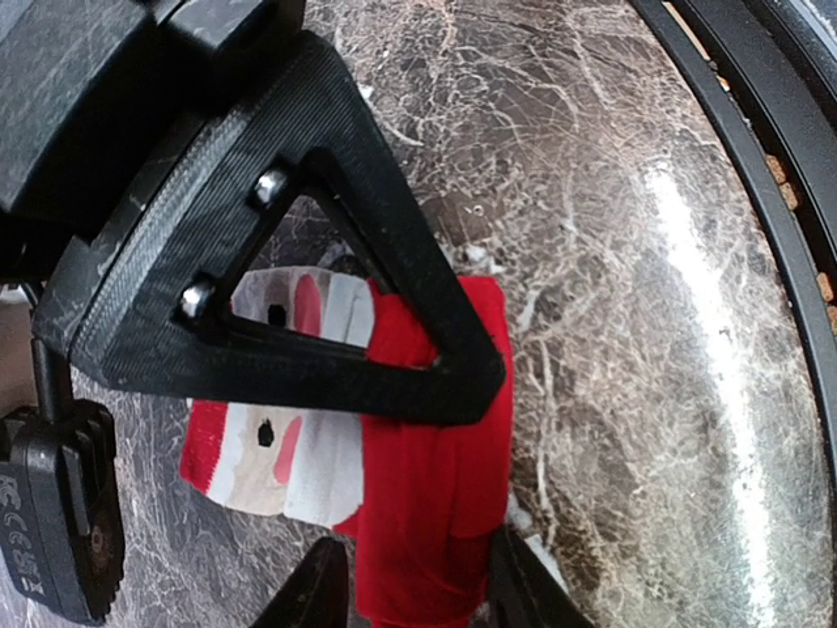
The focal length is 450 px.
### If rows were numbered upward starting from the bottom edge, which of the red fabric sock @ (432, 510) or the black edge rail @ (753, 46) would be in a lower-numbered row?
the red fabric sock

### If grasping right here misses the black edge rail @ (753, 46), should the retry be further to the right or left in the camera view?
right

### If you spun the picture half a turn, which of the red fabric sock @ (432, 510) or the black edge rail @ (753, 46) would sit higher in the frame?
the red fabric sock

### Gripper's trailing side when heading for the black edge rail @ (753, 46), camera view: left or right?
left

